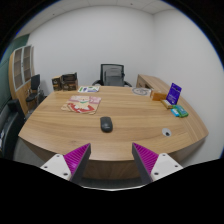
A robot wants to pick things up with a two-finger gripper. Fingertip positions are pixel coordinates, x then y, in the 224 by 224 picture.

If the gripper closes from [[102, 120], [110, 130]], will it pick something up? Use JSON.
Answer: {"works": false, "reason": "too_narrow"}

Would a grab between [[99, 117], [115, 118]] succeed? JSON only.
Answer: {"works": false, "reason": "slips"}

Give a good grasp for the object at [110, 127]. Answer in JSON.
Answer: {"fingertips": [[98, 125], [113, 124]]}

